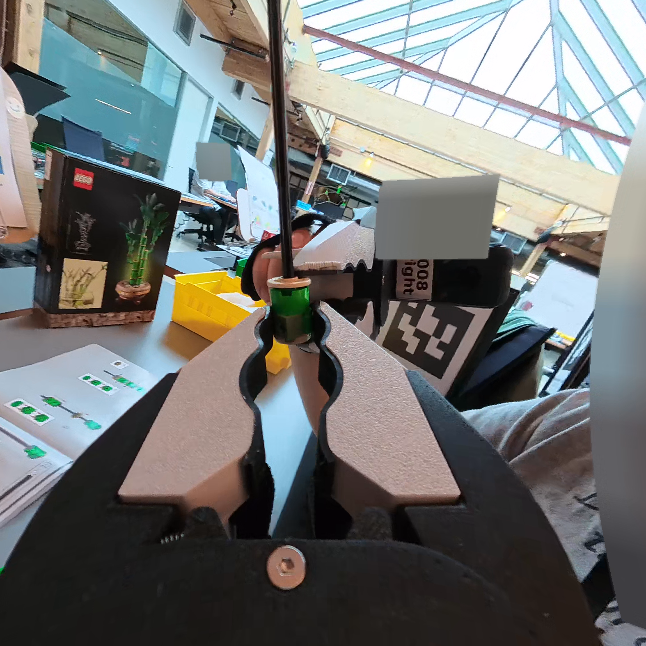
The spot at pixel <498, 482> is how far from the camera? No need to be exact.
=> Approximately 7 centimeters
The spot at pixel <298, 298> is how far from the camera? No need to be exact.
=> Approximately 13 centimeters
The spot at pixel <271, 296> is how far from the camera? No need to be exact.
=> Approximately 13 centimeters
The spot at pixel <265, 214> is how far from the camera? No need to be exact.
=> Approximately 162 centimeters
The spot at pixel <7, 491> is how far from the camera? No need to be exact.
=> Approximately 26 centimeters
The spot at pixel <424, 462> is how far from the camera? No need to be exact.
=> Approximately 7 centimeters
